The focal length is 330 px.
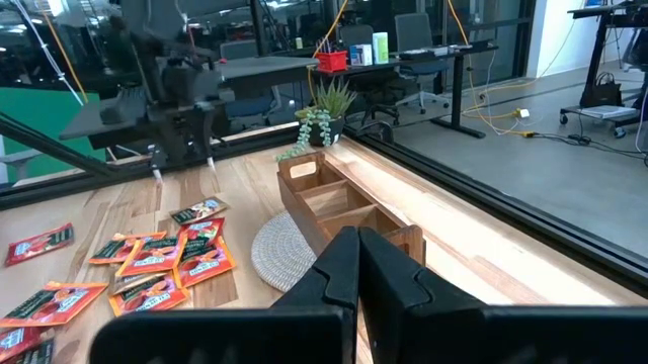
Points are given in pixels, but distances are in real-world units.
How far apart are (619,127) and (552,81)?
2.338 meters

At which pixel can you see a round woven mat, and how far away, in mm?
(285, 254), 379 mm

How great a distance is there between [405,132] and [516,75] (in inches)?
116.61

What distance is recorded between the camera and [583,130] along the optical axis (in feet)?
9.635

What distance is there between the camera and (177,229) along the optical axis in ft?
1.545

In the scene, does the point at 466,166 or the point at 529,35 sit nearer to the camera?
the point at 466,166

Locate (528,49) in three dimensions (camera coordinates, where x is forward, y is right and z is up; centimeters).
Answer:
(491.3, 298.6, 204.0)

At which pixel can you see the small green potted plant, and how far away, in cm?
[326, 109], 70.9 cm

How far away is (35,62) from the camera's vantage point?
2455 millimetres

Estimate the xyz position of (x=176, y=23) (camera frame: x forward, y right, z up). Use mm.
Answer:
(390, -186, 192)

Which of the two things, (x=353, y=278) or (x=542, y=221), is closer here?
(x=353, y=278)

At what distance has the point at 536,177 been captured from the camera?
228.8cm

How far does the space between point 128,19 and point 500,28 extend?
5591mm

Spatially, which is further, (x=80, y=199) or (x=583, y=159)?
(x=583, y=159)

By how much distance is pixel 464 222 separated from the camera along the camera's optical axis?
407 millimetres

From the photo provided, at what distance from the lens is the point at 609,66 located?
3.705 m

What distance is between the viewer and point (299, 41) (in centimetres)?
349.8

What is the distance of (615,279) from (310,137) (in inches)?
21.84

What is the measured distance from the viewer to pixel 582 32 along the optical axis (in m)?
4.703
